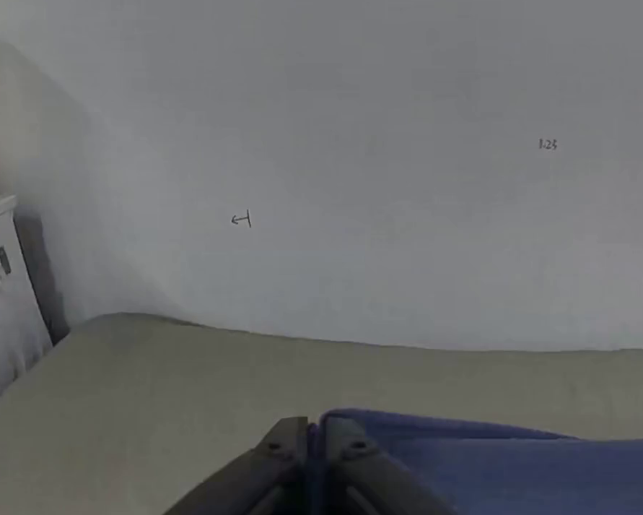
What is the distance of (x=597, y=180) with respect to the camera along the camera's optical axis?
28.83 inches

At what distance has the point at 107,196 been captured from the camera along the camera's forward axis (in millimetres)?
919

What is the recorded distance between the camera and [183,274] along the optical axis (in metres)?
0.971

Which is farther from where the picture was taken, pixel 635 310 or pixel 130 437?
pixel 635 310

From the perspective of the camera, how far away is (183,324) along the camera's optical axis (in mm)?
1002

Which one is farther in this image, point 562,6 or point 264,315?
point 264,315

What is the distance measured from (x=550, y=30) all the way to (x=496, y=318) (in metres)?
0.635

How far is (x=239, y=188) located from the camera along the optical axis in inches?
33.96

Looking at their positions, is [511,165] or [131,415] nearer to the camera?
[131,415]

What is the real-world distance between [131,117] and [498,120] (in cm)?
78.6

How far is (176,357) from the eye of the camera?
844 mm

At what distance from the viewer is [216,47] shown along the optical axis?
2.453 ft

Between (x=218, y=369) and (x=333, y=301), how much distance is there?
301 mm

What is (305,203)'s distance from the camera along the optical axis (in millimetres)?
854

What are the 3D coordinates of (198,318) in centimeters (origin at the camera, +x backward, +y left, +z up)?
(-101.5, 31.7, -15.7)

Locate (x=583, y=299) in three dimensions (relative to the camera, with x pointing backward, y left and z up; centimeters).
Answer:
(-83.9, -61.9, -10.1)

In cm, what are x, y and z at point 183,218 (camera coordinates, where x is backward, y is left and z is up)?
(-91.0, 31.9, 9.0)

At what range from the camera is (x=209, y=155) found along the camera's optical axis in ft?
2.765

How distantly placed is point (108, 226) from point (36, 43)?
525 mm

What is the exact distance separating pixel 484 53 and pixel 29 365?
51.31 inches

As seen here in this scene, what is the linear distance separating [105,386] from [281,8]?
82.9 centimetres
